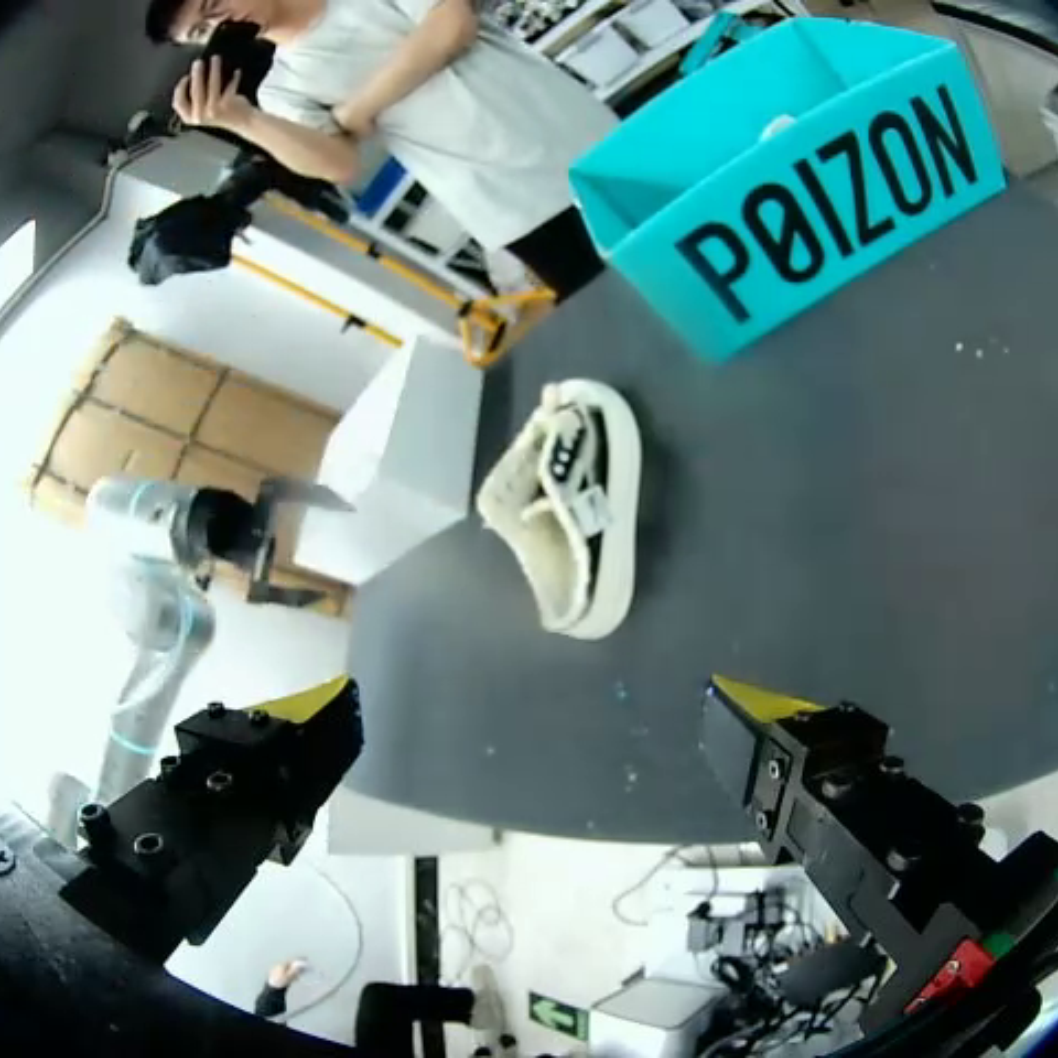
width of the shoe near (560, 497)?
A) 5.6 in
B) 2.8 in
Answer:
A
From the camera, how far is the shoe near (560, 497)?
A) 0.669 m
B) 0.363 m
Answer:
B
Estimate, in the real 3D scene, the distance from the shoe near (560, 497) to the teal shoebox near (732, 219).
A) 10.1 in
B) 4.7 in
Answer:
A
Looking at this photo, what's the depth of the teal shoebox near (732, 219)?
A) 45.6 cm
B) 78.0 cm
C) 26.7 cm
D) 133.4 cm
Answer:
C
